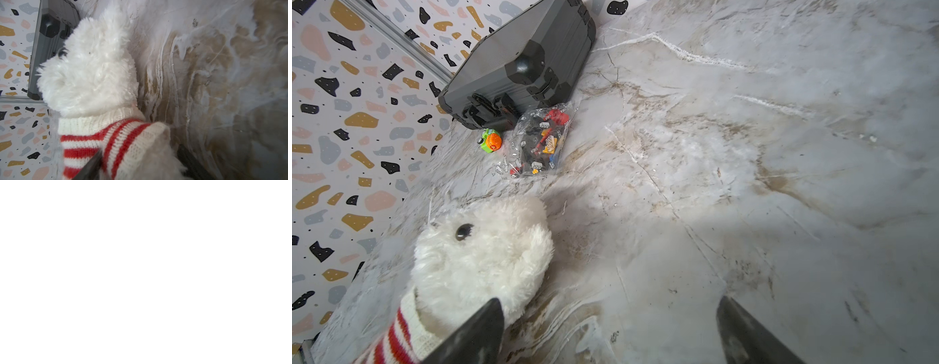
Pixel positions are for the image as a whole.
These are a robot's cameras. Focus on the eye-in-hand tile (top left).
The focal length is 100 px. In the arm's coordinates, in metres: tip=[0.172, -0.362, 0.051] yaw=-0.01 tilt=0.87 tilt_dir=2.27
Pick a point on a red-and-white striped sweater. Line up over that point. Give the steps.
Red-and-white striped sweater: pixel (96, 140)
Spot straight below the gripper: (141, 153)
Error right in the picture ≈ -0.025 m
Error up in the picture ≈ 0.014 m
Picture right, in the arm's axes = (cos(yaw), sin(yaw)) = (cos(-0.01), sin(-0.01)) = (1.000, -0.010)
Picture up, in the arm's axes = (-sin(yaw), cos(yaw)) = (0.010, 1.000)
Move = error right · picture right + error up · picture up = -0.025 · (1.000, -0.010) + 0.014 · (0.010, 1.000) = (-0.025, 0.014) m
Target = tip + move = (0.172, -0.362) + (-0.025, 0.014) = (0.147, -0.348) m
Distance to move = √((-0.025)² + 0.014²) = 0.029 m
Lined up before the move (within 0.02 m)? 0.029 ≥ 0.02, so no
